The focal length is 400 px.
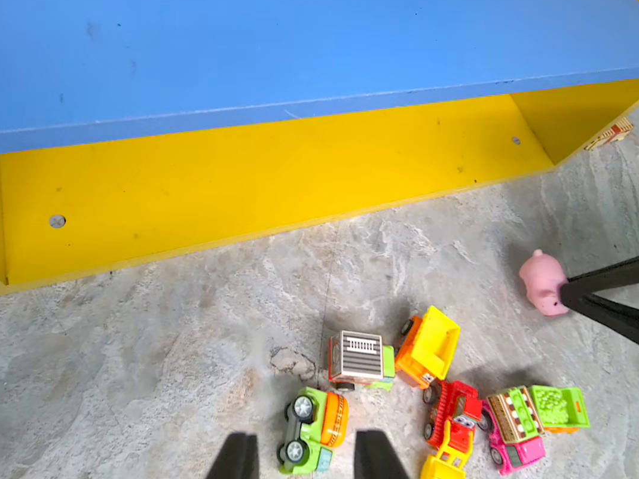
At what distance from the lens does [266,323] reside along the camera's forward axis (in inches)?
11.39

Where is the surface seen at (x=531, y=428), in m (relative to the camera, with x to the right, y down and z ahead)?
(0.140, 0.117, 0.277)

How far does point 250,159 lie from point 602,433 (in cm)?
34.5

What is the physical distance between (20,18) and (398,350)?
29.0 centimetres

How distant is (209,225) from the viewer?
0.297 metres

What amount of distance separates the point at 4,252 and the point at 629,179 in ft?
1.952

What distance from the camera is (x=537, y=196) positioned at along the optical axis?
414 millimetres

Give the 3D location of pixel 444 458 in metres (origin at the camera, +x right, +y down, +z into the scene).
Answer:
(0.082, 0.135, 0.274)

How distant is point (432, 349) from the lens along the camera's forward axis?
28.6 centimetres

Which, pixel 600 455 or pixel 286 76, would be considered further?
pixel 600 455

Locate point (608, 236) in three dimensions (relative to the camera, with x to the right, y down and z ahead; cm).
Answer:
(29.3, -0.4, 41.9)

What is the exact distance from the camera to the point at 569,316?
0.365 meters

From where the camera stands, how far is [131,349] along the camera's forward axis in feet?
0.850

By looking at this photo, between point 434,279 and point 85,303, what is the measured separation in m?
0.263

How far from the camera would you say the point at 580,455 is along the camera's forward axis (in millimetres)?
316

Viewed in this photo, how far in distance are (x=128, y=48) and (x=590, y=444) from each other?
1.311ft

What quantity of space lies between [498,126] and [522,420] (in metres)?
0.271

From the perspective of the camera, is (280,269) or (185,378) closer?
(185,378)

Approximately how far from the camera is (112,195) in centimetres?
28.4

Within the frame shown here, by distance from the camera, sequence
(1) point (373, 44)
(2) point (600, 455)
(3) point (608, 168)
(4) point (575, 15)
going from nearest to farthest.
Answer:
(1) point (373, 44), (4) point (575, 15), (2) point (600, 455), (3) point (608, 168)

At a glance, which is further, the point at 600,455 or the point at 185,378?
the point at 600,455

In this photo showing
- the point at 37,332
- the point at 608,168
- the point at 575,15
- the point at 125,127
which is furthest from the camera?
the point at 608,168

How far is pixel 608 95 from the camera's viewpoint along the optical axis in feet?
1.186
